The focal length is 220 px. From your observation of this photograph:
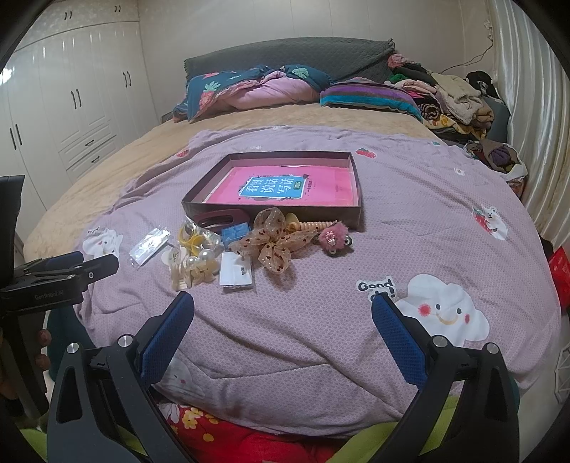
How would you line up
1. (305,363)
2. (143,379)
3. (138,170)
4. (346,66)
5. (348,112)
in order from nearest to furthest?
1. (143,379)
2. (305,363)
3. (138,170)
4. (348,112)
5. (346,66)

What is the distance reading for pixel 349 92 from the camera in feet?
3.428

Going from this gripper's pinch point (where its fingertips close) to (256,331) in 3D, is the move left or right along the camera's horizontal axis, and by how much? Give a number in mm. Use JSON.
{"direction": "left", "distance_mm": 30}

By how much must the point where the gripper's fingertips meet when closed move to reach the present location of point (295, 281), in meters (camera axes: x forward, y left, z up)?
(0.133, -0.013, -0.021)

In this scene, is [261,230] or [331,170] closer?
[261,230]

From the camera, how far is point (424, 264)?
250mm

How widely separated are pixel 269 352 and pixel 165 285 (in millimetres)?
173

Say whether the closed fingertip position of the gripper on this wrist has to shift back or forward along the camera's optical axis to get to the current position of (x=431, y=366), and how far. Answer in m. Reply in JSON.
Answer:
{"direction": "back", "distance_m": 0.074}

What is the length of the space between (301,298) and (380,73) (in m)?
2.198

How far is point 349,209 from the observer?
303 millimetres

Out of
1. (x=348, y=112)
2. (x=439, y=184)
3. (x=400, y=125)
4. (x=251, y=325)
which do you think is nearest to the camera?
(x=251, y=325)

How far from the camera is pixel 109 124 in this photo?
1624mm

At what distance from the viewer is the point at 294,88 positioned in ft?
3.880

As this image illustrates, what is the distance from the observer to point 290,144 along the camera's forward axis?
1.987ft

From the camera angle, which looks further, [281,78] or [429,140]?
[281,78]

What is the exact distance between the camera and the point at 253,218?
1.132 feet

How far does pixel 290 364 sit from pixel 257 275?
0.389 ft

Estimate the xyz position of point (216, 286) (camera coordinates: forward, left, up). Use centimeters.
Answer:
(26.5, 8.5, -6.7)

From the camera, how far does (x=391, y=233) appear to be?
0.985ft

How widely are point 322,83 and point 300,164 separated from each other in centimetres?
107.9

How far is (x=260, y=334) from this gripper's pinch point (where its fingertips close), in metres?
0.113

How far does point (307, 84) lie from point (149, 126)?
222.6 cm

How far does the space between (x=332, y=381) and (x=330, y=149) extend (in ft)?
1.774

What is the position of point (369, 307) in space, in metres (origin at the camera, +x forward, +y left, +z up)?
(0.223, -0.098, -0.083)

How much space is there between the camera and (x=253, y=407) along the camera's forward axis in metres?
0.195

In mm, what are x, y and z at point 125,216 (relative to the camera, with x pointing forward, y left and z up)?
(417, 372, 42)

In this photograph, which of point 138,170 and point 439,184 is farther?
point 138,170
